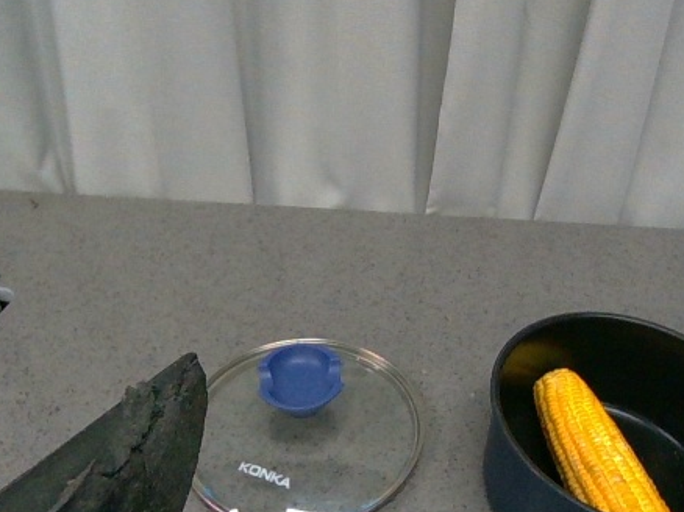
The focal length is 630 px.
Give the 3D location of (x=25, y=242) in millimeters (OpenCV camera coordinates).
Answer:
(-317, -13, 660)

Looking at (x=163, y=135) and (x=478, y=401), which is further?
(x=163, y=135)

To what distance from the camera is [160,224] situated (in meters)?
0.69

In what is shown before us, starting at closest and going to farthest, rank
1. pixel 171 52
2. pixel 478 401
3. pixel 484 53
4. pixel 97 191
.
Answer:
pixel 478 401 → pixel 484 53 → pixel 171 52 → pixel 97 191

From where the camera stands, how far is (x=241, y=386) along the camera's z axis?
485 mm

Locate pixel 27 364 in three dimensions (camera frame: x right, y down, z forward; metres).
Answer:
(-0.246, 0.086, 0.513)

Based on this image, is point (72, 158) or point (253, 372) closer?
point (253, 372)

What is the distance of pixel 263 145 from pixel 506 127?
0.27 meters

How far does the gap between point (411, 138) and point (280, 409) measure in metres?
0.36

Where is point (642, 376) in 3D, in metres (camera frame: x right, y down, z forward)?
(0.214, 0.086, 0.422)

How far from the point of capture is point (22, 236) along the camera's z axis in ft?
2.19

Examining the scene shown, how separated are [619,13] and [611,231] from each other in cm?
24.3

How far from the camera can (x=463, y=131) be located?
0.64 meters

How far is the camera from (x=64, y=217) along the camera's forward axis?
70.1 centimetres

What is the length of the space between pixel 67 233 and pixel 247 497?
1.290 ft

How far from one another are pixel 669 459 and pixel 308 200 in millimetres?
462

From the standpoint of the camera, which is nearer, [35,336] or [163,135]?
[35,336]

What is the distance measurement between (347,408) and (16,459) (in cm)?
22.4

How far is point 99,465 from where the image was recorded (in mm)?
75

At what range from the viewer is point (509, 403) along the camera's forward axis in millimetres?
412

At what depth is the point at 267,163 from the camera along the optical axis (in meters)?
0.71

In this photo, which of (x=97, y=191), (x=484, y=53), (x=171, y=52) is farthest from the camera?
(x=97, y=191)

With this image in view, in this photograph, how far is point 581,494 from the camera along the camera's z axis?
34.5 cm
